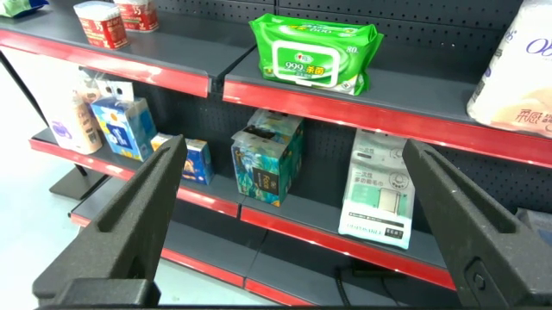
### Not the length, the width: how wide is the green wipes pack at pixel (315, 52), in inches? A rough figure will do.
~4 inches

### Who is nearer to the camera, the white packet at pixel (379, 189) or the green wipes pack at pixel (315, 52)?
the green wipes pack

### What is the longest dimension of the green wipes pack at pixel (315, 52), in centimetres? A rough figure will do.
~19 centimetres

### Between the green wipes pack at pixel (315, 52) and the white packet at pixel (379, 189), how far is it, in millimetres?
~431 millimetres

